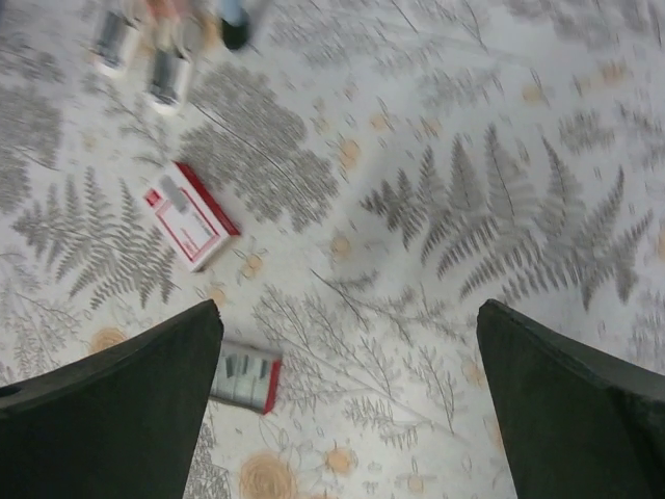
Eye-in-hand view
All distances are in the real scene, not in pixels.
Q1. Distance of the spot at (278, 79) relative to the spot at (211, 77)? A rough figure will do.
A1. They're about 5 cm apart.

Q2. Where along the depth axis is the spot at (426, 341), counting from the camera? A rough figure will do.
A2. I'd say 26 cm.

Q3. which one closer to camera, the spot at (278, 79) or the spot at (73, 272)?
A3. Should be the spot at (278, 79).

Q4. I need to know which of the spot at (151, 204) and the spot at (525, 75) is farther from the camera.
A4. My answer is the spot at (151, 204).

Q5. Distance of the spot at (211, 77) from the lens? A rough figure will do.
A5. Roughly 31 cm.

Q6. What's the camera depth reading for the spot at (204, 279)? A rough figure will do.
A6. Maybe 31 cm.

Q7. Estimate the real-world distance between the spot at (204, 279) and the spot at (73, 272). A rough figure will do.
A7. Approximately 11 cm.

